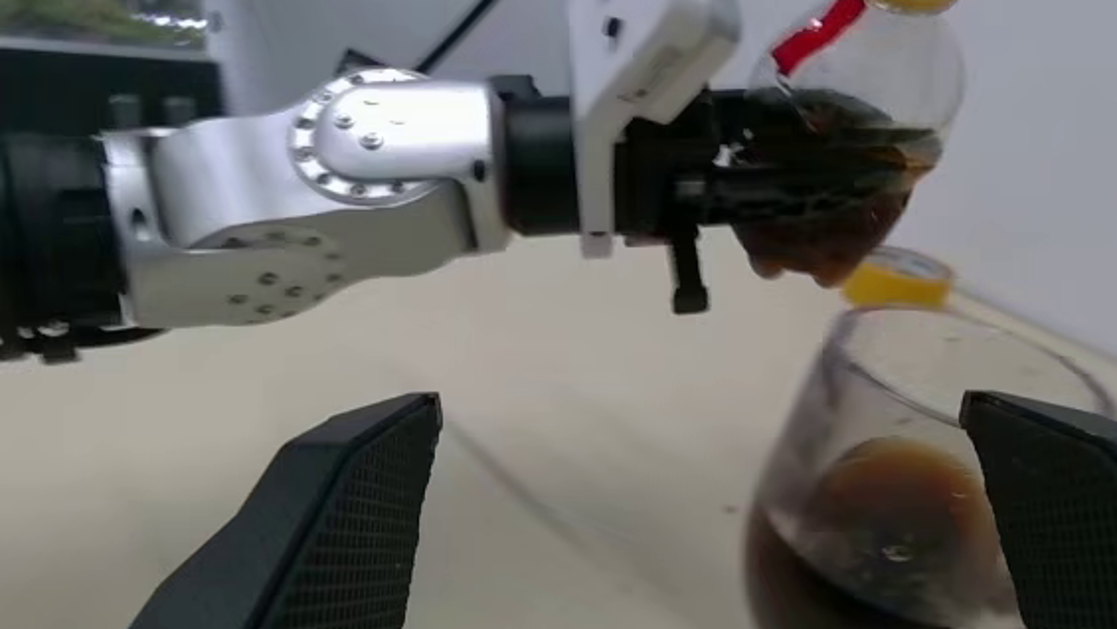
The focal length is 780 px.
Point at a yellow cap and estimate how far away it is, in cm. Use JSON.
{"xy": [894, 277], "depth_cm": 62.2}
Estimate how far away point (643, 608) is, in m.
0.317
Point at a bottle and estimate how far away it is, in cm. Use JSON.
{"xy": [859, 93], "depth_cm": 23.5}
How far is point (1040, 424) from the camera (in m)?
0.088
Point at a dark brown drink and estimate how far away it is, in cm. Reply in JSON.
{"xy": [898, 564], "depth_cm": 16.8}
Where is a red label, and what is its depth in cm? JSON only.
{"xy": [823, 30], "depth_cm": 23.3}
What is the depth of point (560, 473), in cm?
38.5
